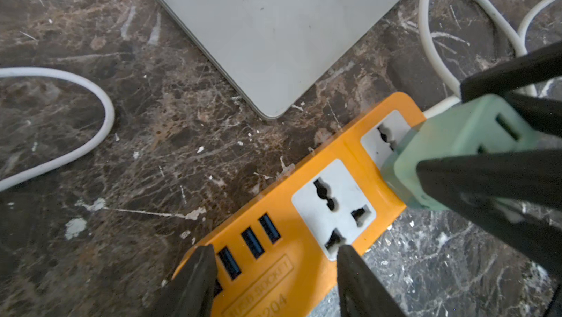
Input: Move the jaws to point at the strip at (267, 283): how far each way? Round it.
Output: 0.00 metres to the left, 0.01 metres down
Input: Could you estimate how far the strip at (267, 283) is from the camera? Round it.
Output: 0.10 metres
